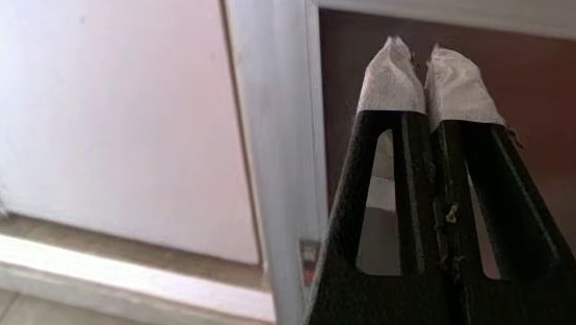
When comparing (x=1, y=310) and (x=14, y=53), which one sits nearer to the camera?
(x=14, y=53)

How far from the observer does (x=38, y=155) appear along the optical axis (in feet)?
3.752

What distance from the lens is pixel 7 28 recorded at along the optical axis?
0.948 m

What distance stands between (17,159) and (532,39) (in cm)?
94.4

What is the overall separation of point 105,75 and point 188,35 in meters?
0.165

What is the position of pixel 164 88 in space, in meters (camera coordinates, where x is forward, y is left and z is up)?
(0.935, 0.161, 0.102)

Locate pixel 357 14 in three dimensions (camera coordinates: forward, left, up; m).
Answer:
(0.490, -0.052, 0.109)

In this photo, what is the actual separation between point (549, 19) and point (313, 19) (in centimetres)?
17.1

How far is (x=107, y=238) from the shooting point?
1.258m

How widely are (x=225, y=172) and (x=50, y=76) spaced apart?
0.913 feet

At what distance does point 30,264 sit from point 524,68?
3.669 ft

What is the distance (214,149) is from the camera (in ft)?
3.257

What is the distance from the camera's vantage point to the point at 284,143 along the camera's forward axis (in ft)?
2.021

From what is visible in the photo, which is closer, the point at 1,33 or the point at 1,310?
the point at 1,33

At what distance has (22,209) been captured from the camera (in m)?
1.293

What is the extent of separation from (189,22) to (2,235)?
0.677 meters

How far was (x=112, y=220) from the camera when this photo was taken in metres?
1.220

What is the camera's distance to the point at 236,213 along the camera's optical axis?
1087 mm

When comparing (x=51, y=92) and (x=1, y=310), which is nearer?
(x=51, y=92)

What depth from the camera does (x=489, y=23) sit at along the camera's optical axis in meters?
0.455

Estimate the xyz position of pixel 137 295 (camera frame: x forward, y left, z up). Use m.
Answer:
(1.306, 0.265, -0.237)
